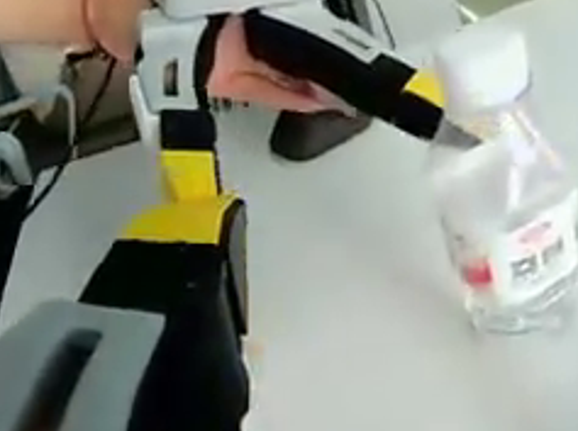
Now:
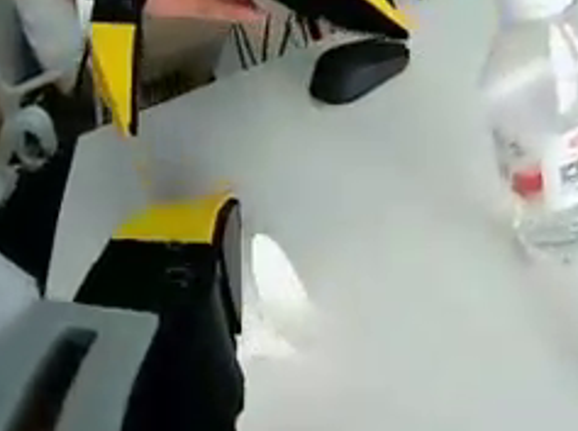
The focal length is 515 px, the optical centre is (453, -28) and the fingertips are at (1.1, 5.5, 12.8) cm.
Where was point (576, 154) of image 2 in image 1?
[529, 250]
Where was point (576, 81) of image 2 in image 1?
[529, 173]
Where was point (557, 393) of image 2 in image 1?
out of view
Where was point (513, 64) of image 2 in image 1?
[464, 145]
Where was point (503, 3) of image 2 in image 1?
[446, 85]
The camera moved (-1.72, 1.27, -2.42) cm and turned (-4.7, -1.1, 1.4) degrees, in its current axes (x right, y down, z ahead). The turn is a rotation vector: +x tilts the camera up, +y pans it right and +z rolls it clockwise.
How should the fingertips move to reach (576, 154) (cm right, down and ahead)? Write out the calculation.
Same point in image 1: (529, 250)
Lens distortion: too large to triangulate
Depth: about 20.2 cm
Right of the camera: about 5.1 cm
Down from the camera: about 7.6 cm
Offset = (right, down, depth) - fingertips = (5.1, 7.6, 20.2) - (1.1, 5.5, 12.8) = (4.0, 2.1, 7.4) cm
Would the fingertips close on that exact spot? no
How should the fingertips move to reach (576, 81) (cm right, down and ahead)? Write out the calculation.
Same point in image 1: (529, 173)
Lens distortion: too large to triangulate
Depth: about 20.1 cm
Right of the camera: about 5.0 cm
Down from the camera: about 4.4 cm
Offset = (right, down, depth) - fingertips = (5.0, 4.4, 20.1) - (1.1, 5.5, 12.8) = (3.9, -1.1, 7.3) cm
Would the fingertips close on that exact spot? no
